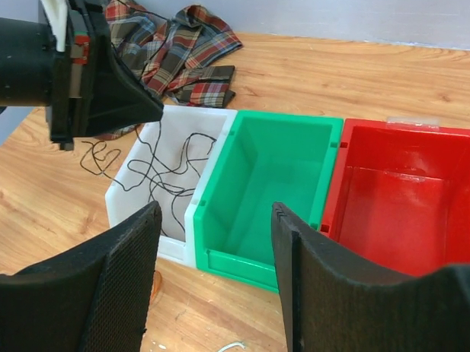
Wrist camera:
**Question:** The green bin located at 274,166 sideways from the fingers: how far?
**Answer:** Estimate: 0.062 metres to the right.

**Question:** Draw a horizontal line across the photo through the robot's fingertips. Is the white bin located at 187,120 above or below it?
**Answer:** In the photo, the white bin located at 187,120 is above the robot's fingertips.

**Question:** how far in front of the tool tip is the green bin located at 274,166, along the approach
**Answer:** Around 0.193 metres to go.

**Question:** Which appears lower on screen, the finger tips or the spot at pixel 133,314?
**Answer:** In the frame, the spot at pixel 133,314 appears lower than the finger tips.

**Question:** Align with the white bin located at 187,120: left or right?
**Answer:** Hmm, left.

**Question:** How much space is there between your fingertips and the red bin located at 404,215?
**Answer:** The red bin located at 404,215 is 0.273 metres away.

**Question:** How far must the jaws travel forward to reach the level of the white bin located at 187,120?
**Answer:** Looks like 0.241 metres.

